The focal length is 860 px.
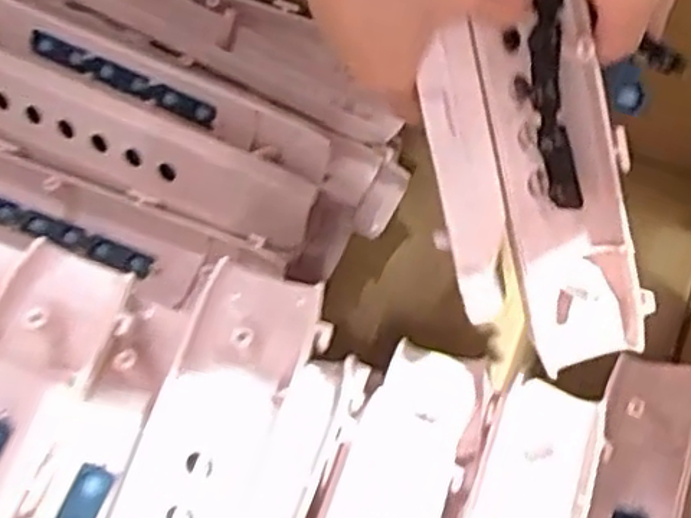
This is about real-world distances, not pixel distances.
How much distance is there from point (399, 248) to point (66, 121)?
226mm

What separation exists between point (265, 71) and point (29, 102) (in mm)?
174

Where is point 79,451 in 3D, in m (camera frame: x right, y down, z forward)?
(-0.115, 0.083, 0.386)

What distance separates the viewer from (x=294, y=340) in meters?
0.383

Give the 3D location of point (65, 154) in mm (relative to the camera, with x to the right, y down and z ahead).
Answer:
(-161, -61, 507)

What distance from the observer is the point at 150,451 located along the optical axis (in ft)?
1.177

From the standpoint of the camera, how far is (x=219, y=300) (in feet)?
1.236

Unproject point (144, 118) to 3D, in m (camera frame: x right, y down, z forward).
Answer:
(-0.112, -0.079, 0.487)

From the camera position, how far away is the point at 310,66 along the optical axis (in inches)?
24.73

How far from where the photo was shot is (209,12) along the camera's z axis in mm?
598

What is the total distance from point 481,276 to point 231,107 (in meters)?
0.215

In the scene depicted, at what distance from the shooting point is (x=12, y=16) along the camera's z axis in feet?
1.792

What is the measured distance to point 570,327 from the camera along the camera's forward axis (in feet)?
1.288

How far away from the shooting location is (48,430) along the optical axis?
1.249 ft

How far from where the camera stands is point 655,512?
39.6 cm

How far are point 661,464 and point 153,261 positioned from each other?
11.49 inches

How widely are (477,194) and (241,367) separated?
125 mm
